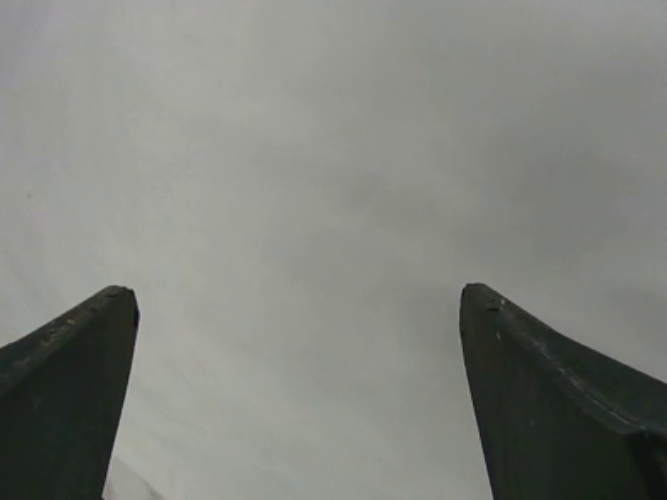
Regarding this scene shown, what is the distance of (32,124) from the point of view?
1.092 ft

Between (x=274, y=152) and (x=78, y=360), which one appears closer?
(x=78, y=360)

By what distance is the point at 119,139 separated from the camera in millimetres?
301

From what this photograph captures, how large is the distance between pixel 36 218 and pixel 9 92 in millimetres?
68

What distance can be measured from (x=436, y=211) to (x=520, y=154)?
34mm

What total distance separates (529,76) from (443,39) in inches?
1.22

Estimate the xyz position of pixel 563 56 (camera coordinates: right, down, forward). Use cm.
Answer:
(6.8, -5.7, 19.3)

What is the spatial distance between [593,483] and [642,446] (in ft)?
0.05

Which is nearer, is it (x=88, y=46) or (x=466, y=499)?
(x=466, y=499)

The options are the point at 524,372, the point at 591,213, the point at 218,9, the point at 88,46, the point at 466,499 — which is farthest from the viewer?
the point at 88,46

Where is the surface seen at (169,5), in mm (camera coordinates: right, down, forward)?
(-69, -102, 271)

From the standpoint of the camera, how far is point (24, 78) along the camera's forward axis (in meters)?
0.33

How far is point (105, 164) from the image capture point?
0.31 meters

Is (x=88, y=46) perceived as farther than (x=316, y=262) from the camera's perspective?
Yes

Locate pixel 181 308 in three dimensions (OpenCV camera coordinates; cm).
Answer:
(-6.8, 2.6, 29.7)

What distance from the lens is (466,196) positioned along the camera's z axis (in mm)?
217

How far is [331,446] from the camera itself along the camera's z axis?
0.867 ft

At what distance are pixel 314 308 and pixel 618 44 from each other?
5.48 inches

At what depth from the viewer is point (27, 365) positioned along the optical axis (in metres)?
0.10

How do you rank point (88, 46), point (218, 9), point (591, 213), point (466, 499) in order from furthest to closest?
1. point (88, 46)
2. point (218, 9)
3. point (466, 499)
4. point (591, 213)

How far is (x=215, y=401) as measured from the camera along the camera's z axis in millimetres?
295

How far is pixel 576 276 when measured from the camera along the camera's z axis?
0.20 m
